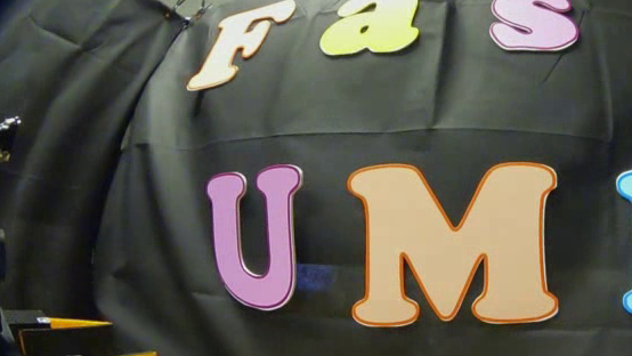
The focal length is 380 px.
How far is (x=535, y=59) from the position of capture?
20.93 inches

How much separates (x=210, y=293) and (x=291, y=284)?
0.268 metres

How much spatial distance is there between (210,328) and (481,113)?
31.75 inches

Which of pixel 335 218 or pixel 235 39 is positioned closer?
pixel 335 218

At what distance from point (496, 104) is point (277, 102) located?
440 mm

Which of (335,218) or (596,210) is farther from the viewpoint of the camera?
(335,218)

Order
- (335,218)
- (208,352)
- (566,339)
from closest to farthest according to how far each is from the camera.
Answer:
(566,339) < (335,218) < (208,352)

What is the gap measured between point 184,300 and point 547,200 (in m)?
0.881

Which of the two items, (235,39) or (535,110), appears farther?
(235,39)

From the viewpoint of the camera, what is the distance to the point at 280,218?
0.703m

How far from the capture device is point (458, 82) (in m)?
0.589

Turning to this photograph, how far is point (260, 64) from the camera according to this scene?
0.832 m

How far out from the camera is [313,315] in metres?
0.655

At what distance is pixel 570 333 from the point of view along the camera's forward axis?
418 mm

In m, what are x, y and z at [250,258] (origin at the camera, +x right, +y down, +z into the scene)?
(-0.143, 0.176, 0.744)

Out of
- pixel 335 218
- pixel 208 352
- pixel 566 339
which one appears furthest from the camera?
pixel 208 352

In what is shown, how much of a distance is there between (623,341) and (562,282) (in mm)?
168

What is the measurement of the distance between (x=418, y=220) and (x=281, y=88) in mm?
443

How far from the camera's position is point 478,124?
545mm

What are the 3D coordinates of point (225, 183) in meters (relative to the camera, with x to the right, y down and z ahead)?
(-0.201, 0.005, 0.792)

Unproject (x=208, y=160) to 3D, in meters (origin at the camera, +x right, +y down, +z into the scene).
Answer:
(-0.258, -0.054, 0.839)

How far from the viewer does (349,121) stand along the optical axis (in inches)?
26.48

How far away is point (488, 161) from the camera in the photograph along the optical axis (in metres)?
0.526
